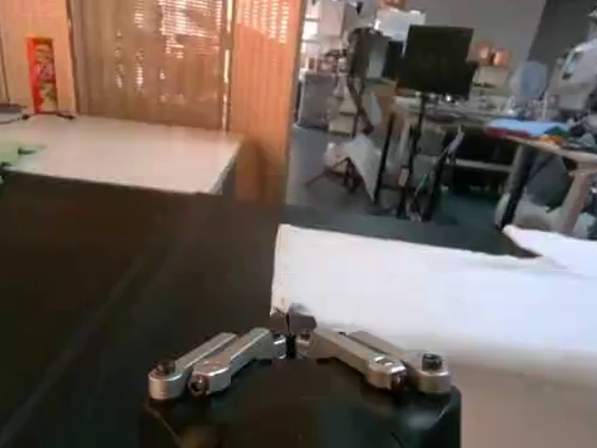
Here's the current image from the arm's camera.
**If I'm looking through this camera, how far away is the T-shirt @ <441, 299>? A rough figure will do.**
44 cm

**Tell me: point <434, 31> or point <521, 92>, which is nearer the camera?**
Point <434, 31>

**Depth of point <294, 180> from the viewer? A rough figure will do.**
378 cm

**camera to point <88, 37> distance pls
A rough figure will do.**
122 cm

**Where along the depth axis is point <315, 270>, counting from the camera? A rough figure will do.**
47 cm

